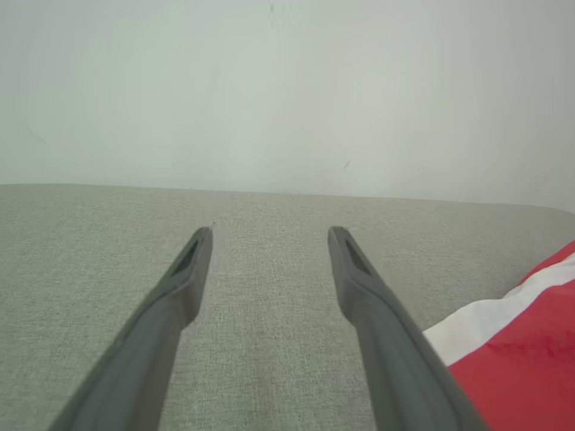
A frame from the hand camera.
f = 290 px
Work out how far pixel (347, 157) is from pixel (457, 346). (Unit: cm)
approx 40.1 cm
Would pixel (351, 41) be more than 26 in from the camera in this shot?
No
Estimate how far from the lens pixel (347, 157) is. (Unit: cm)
It's 56.1 cm away.
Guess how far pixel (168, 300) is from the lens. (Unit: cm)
7.4 cm or so.
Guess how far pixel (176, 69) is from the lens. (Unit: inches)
Pixel (176, 69) sits about 17.0 in away.
